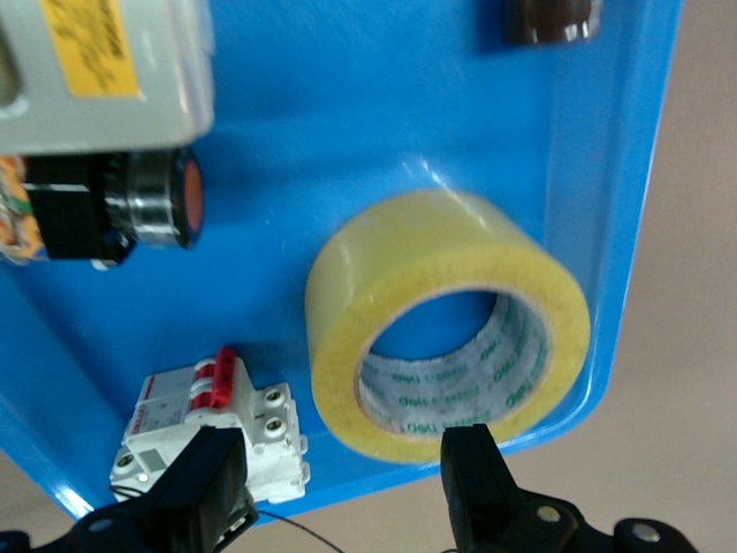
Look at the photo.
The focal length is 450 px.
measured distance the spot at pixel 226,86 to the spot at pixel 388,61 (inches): 2
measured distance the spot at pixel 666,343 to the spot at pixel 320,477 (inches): 9
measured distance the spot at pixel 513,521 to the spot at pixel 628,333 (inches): 8
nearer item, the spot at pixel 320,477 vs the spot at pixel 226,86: spot at pixel 226,86
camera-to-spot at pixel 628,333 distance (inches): 10
